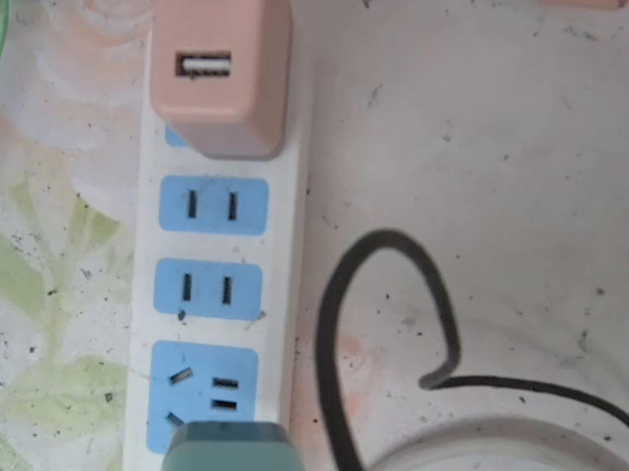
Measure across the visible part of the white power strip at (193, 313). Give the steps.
Physical span ~ 5.1 cm
Edge pixels: (132, 310), (294, 320)
Apparent span = sqrt((294 - 132)**2 + (320 - 310)**2) = 162 px
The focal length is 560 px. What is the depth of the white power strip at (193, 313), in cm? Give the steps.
Depth = focal length * physical span / apparent span = 560 * 5.1 / 162 = 17.6 cm
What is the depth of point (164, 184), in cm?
17.3
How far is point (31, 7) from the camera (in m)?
0.210
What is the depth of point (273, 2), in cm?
12.6
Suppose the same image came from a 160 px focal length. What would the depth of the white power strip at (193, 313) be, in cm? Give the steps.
Depth = focal length * physical span / apparent span = 160 * 5.1 / 162 = 5.0 cm
